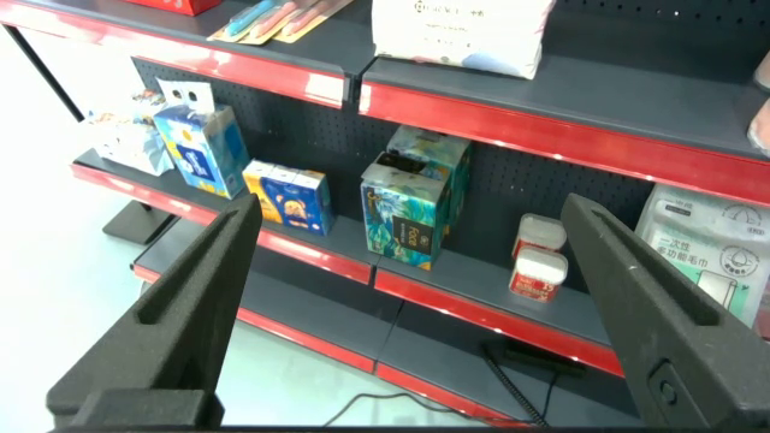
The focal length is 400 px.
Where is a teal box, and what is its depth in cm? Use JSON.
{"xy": [404, 197], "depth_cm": 61.8}
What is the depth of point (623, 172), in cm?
39.9
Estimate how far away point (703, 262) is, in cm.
62.8
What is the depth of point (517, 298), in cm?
70.0
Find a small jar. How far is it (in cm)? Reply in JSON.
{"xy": [538, 277], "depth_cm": 65.9}
